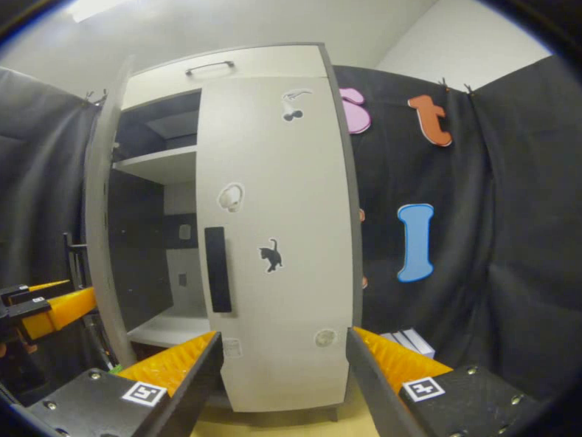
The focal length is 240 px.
**How much distance separates the camera from the surface at x=279, y=291? I need it in millimeters. Roughly is fine.**
345 mm

**what depth is the surface at x=211, y=225 at
I need it in millimeters. Roughly is fine.**
337 mm

**Tell me: the surface at x=298, y=170 or the surface at x=421, y=80, which is nearer the camera?**
the surface at x=298, y=170

**Guess how far the surface at x=441, y=382 is from the lens. I need it in millimeters. Roughly is fine.**
60 mm

**Please determine how far apart the surface at x=441, y=382 and the surface at x=211, y=225 are. I need it in millimeters. Roughly is fine.**
337 mm

